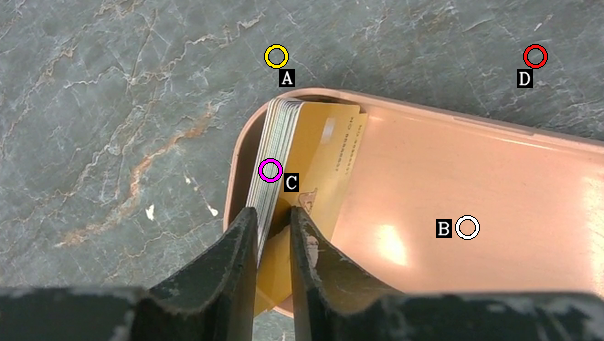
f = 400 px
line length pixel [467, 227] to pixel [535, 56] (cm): 8
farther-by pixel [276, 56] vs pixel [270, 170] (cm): 7
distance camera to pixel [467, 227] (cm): 18
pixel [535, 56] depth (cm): 17
